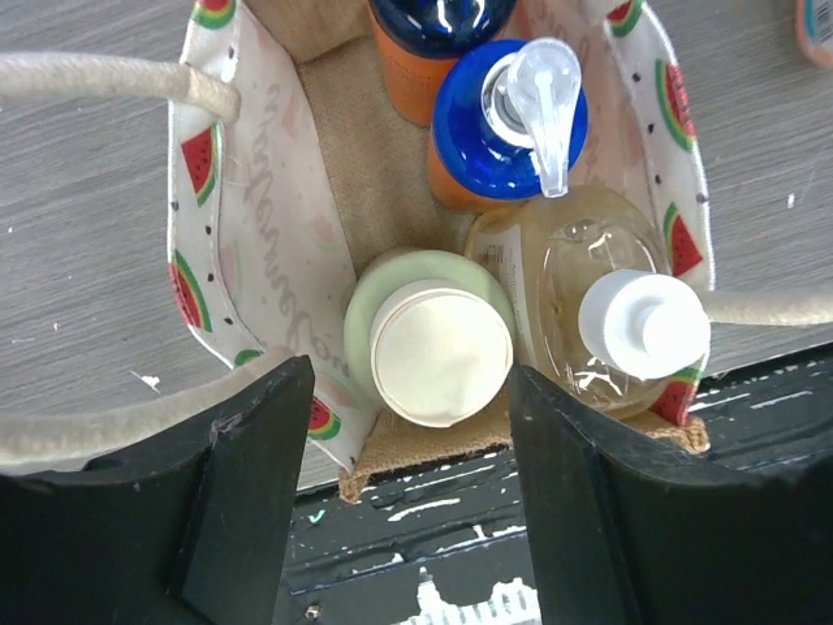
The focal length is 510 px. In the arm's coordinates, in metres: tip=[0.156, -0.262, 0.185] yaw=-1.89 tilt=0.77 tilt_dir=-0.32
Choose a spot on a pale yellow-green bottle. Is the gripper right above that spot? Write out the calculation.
Pale yellow-green bottle: at (440, 354)
Spot straight below the gripper: (409, 359)
Gap right in the picture ≈ 0.010 m
Gap up in the picture ≈ 0.002 m
Picture right, in the arm's axes = (cos(yaw), sin(yaw)) = (cos(-1.89), sin(-1.89)) = (-0.314, -0.949)
Picture up, in the arm's axes = (-sin(yaw), cos(yaw)) = (0.949, -0.314)
Move = gap right · picture right + gap up · picture up = 0.010 · (-0.314, -0.949) + 0.002 · (0.949, -0.314) = (-0.001, -0.010) m
Target = tip + move = (0.156, -0.262) + (-0.001, -0.010) = (0.155, -0.272) m
Distance to move = √((-0.001)² + (-0.010)²) = 0.010 m
Lined up (within 0.02 m)? 0.010 < 0.02, so yes
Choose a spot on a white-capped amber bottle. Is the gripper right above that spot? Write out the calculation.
White-capped amber bottle: at (644, 323)
Spot straight below the gripper: (409, 359)
Gap right in the picture ≈ 0.063 m
Gap up in the picture ≈ 0.018 m
Picture right, in the arm's axes = (cos(yaw), sin(yaw)) = (cos(-1.89), sin(-1.89)) = (-0.314, -0.949)
Picture up, in the arm's axes = (-sin(yaw), cos(yaw)) = (0.949, -0.314)
Move = gap right · picture right + gap up · picture up = 0.063 · (-0.314, -0.949) + 0.018 · (0.949, -0.314) = (-0.003, -0.065) m
Target = tip + move = (0.156, -0.262) + (-0.003, -0.065) = (0.153, -0.327) m
Distance to move = √((-0.003)² + (-0.065)²) = 0.065 m
Lined up (within 0.02 m)? 0.065 ≥ 0.02, so no
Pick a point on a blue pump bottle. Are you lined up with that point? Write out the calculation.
Blue pump bottle: at (508, 117)
Spot straight below the gripper: (409, 359)
Gap right in the picture ≈ 0.028 m
Gap up in the picture ≈ 0.076 m
Picture right, in the arm's axes = (cos(yaw), sin(yaw)) = (cos(-1.89), sin(-1.89)) = (-0.314, -0.949)
Picture up, in the arm's axes = (-sin(yaw), cos(yaw)) = (0.949, -0.314)
Move = gap right · picture right + gap up · picture up = 0.028 · (-0.314, -0.949) + 0.076 · (0.949, -0.314) = (0.063, -0.050) m
Target = tip + move = (0.156, -0.262) + (0.063, -0.050) = (0.219, -0.312) m
Distance to move = √(0.063² + (-0.050)²) = 0.080 m
Lined up (within 0.02 m)? 0.080 ≥ 0.02, so no
